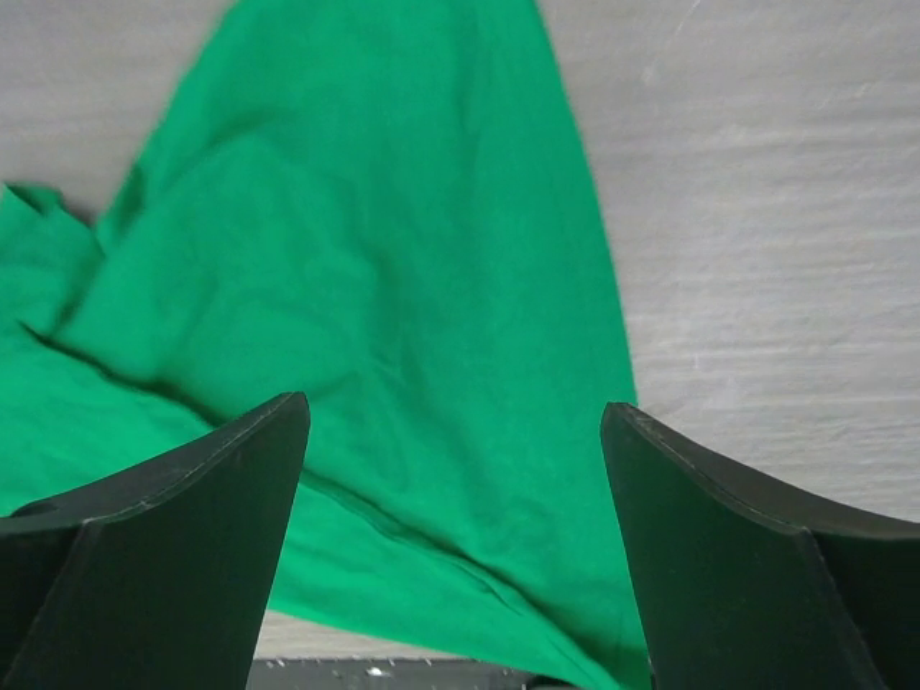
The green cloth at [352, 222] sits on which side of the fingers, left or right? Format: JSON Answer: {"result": "left"}
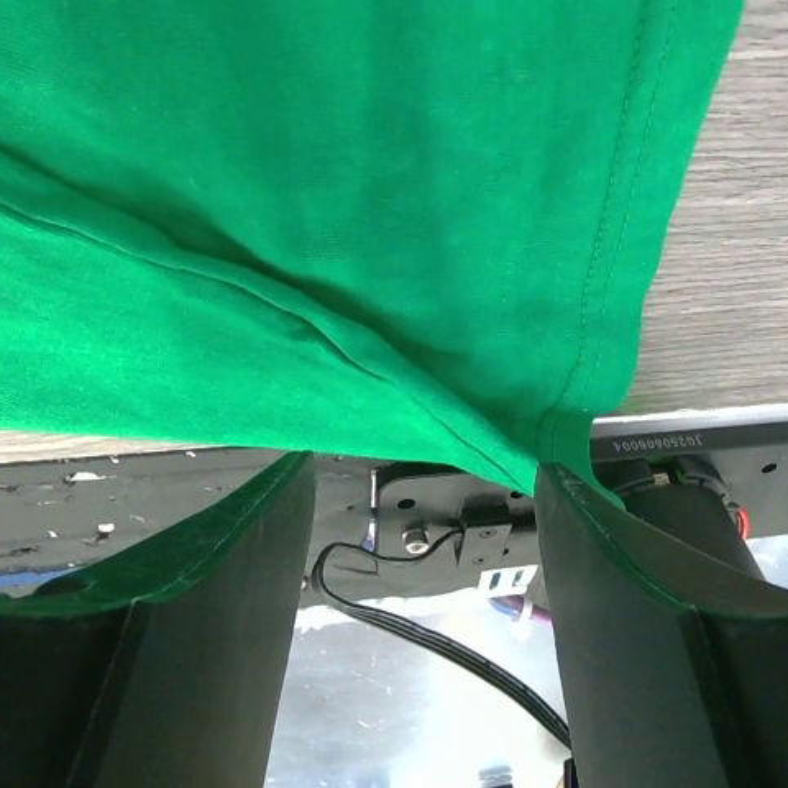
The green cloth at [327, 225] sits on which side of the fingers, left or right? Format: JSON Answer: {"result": "left"}
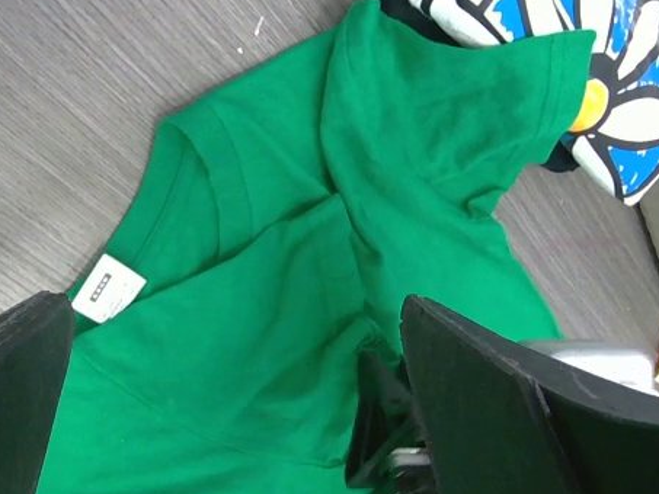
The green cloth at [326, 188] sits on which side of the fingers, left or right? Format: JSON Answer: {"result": "right"}
